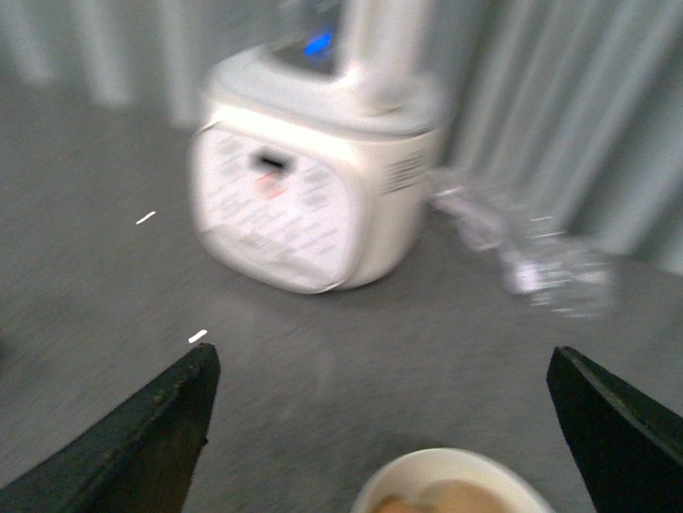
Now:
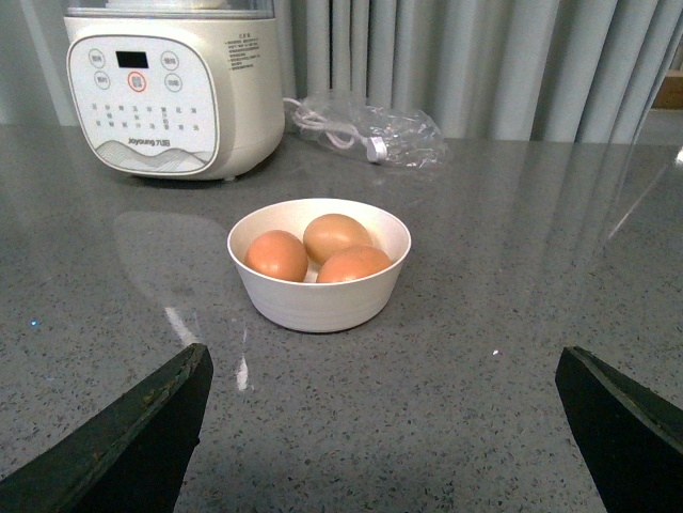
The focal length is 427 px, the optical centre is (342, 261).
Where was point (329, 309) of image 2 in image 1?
out of view
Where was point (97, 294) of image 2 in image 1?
out of view
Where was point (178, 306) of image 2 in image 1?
out of view
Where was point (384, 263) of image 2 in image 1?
out of view
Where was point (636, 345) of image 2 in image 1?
out of view
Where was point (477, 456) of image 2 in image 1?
out of view
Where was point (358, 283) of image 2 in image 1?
out of view
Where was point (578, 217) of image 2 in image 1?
out of view
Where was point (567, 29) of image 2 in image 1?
out of view
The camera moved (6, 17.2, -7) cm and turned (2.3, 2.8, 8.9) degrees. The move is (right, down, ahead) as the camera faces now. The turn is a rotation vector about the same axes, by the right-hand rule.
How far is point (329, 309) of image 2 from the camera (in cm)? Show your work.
Same point in image 1: out of view, so can't triangulate
Depth by eye ≈ 24.4 cm
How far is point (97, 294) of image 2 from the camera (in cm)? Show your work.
Same point in image 1: out of view, so can't triangulate
Depth by eye ≈ 29.8 cm
